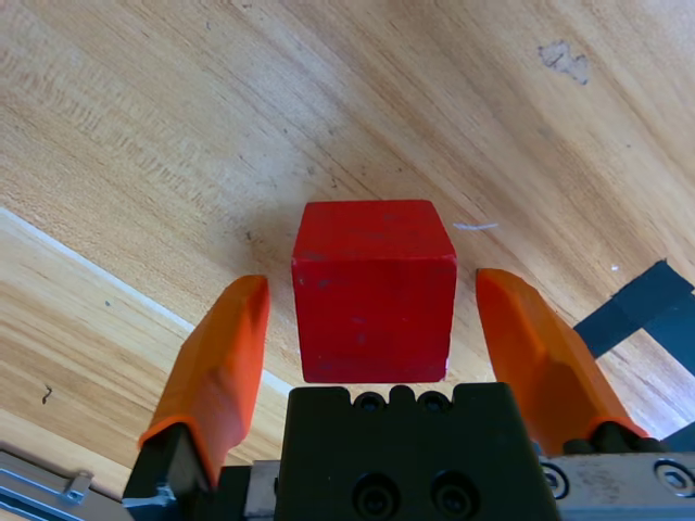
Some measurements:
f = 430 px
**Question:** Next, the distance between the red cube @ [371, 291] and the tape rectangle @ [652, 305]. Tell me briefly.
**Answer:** Approximately 12 cm.

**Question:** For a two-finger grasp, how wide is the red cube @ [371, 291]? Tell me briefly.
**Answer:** The red cube @ [371, 291]: about 4 cm.

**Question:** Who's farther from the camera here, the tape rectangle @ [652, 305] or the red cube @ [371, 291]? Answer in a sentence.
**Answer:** The tape rectangle lies farther out.

